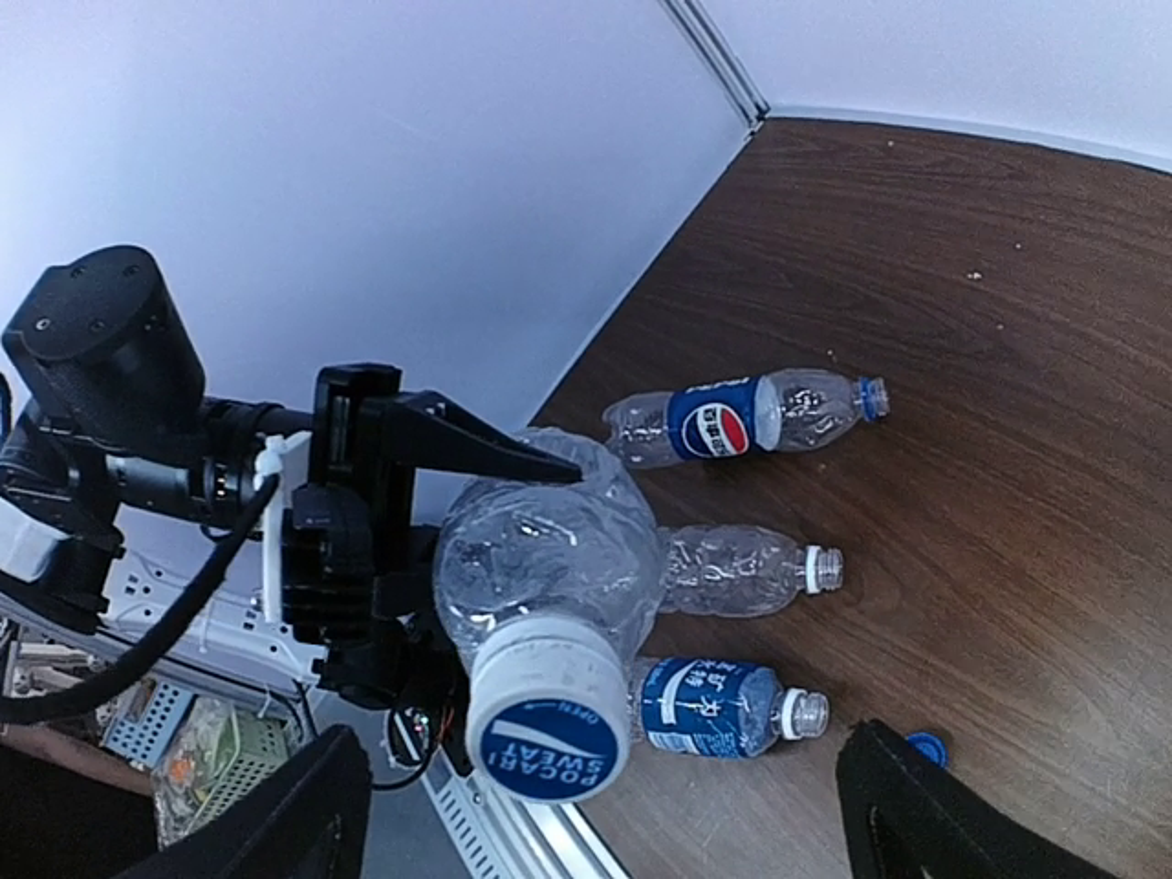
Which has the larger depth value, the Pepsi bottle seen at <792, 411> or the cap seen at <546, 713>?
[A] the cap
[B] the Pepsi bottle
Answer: B
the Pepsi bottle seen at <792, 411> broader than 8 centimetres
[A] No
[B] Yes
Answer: A
